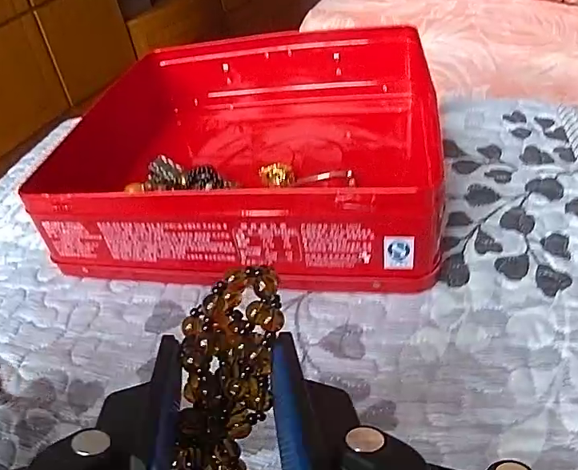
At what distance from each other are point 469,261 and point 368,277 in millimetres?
63

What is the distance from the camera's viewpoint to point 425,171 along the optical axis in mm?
331

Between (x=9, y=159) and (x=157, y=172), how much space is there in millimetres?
1437

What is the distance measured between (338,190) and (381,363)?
85 millimetres

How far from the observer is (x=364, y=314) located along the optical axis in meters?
0.25

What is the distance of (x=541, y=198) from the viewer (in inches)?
11.60

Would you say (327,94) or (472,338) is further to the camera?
(327,94)

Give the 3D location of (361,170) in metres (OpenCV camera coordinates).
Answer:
(0.052, -0.046, 0.347)

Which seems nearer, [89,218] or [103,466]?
[103,466]

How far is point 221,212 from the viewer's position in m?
0.24

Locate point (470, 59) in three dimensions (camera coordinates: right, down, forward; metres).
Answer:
(0.275, -0.254, 0.663)

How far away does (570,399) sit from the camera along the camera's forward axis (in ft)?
0.63

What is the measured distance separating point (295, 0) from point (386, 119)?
2.33 metres

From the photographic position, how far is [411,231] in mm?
230

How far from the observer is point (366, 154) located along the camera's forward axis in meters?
0.36

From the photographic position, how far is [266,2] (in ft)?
8.02

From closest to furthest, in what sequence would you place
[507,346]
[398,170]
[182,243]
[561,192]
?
[507,346], [182,243], [561,192], [398,170]
